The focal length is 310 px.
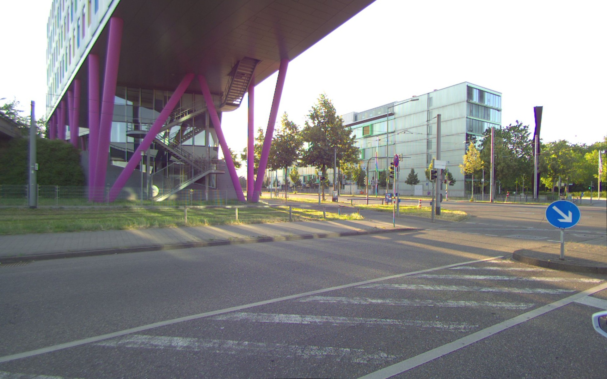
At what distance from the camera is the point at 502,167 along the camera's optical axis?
5893cm

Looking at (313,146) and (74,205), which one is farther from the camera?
(313,146)

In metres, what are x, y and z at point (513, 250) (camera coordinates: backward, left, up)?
(-7.46, -4.98, -1.37)

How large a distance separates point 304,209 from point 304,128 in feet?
69.9

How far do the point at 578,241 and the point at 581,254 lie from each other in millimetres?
2737

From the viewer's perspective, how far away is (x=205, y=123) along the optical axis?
32.5 meters

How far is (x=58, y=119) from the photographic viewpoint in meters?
42.5

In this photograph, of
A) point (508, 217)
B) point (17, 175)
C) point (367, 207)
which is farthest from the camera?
point (17, 175)

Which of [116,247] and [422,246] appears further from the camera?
[422,246]

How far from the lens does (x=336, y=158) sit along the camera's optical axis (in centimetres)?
4026

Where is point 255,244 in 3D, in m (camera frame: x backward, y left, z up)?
(-9.10, 1.48, -1.47)

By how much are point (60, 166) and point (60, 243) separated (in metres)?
27.3

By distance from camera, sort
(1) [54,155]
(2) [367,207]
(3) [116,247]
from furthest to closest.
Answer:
(1) [54,155]
(2) [367,207]
(3) [116,247]

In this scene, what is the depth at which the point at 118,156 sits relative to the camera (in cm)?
3308

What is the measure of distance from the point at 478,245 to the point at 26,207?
2280 centimetres

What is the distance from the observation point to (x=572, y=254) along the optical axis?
22.7ft

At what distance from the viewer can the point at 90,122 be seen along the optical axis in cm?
2552

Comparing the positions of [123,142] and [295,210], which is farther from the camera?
[123,142]

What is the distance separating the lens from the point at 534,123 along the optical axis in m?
63.0

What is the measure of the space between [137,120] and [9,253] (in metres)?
30.1

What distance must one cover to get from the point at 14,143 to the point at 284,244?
34.8m

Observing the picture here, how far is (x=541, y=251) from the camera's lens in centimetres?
724

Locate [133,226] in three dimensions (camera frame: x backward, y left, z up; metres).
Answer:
(-11.16, 6.17, -1.20)
